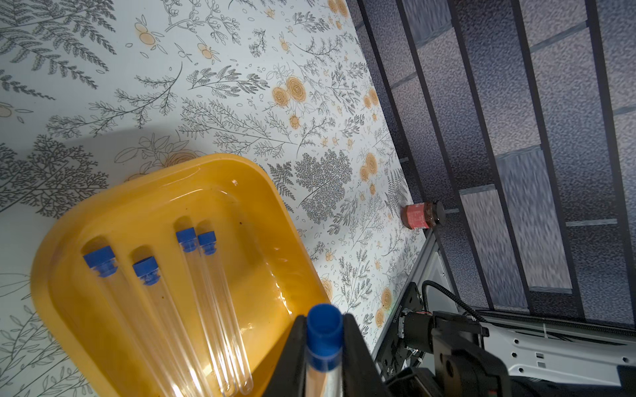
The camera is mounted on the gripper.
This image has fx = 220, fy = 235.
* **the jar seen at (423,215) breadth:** 5.5 cm.
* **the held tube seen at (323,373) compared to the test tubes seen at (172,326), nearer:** The held tube.
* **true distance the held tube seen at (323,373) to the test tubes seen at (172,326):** 18.4 cm.
